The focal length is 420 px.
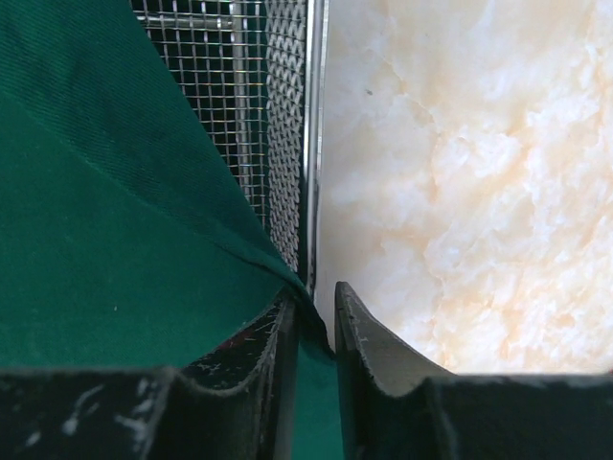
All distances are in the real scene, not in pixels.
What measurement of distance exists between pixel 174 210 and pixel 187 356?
9.3 centimetres

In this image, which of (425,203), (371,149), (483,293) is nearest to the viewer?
(371,149)

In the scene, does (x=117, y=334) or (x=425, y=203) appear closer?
(x=117, y=334)

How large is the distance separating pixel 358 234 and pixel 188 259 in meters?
0.091

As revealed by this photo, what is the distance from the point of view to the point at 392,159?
0.213 metres

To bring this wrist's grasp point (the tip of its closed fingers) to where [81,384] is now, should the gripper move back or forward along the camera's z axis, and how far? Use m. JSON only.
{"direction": "back", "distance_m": 0.115}

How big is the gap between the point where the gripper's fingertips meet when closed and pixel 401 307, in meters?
0.130

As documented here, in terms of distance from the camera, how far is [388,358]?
7.9cm

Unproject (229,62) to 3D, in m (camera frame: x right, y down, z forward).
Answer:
(-0.031, -0.069, 0.172)

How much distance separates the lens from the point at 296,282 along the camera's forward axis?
0.140 meters

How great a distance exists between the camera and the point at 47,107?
0.136m

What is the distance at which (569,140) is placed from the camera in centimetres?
23.4

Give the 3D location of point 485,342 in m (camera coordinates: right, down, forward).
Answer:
(0.133, 0.084, 0.300)

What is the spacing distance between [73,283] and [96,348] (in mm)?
36

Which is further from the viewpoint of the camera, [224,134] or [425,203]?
[425,203]

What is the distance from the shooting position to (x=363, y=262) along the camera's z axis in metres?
0.238

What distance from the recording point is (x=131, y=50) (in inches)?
5.22

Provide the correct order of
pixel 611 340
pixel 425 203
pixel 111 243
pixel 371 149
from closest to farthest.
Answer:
pixel 111 243
pixel 371 149
pixel 425 203
pixel 611 340

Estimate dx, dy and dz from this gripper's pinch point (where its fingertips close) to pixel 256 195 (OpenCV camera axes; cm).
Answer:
(-2.7, -3.8, 4.6)

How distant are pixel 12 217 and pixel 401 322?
8.48 inches

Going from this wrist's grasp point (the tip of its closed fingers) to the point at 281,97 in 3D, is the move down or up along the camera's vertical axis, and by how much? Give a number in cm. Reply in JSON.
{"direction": "up", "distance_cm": 7.0}

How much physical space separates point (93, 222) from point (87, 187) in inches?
0.63

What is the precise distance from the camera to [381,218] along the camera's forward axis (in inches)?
8.95

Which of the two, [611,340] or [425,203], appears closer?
[425,203]

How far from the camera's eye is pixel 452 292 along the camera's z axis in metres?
0.267

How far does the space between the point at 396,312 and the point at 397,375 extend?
0.201m

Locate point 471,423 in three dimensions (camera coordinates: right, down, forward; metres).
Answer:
(0.012, 0.015, 0.030)
